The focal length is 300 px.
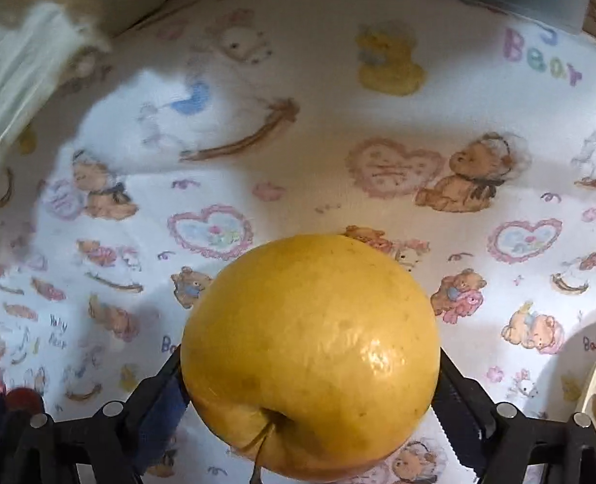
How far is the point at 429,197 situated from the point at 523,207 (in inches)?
1.53

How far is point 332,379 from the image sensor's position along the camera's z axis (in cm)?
6.5

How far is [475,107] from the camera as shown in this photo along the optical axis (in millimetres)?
60

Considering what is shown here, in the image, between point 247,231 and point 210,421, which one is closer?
point 210,421

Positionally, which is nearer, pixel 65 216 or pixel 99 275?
pixel 65 216

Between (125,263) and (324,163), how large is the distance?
114 mm

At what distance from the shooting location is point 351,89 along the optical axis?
6.4 cm

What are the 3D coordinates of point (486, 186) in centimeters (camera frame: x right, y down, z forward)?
(6.1, -1.9, 8.2)

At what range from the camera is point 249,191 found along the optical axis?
0.096 m

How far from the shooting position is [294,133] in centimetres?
7.7

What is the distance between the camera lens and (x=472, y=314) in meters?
0.133

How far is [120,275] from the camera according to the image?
143 mm

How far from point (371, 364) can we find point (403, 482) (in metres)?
0.092

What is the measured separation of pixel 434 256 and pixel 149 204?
0.116 meters

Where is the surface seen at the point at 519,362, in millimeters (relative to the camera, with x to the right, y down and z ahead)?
(122, 64, 121)

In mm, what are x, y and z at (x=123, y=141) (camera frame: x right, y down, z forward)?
(-56, -33, 80)

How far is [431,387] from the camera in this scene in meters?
0.075

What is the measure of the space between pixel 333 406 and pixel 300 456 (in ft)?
0.089

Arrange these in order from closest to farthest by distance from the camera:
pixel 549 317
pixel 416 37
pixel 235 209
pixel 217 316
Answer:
pixel 416 37 → pixel 217 316 → pixel 235 209 → pixel 549 317

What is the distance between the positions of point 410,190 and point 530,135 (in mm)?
43

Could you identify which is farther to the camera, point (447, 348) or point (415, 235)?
point (447, 348)

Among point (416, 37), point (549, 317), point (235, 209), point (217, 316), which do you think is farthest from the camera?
point (549, 317)

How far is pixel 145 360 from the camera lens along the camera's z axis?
154mm
